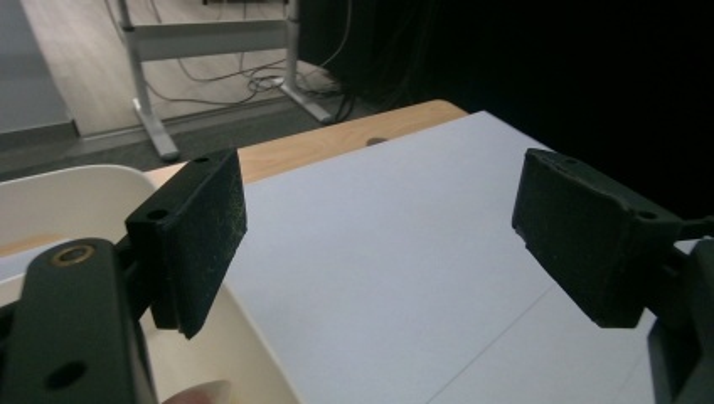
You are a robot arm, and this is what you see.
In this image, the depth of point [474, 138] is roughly 626mm.
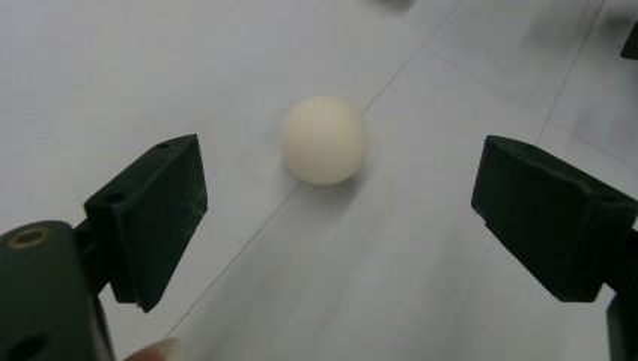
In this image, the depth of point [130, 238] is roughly 66mm.
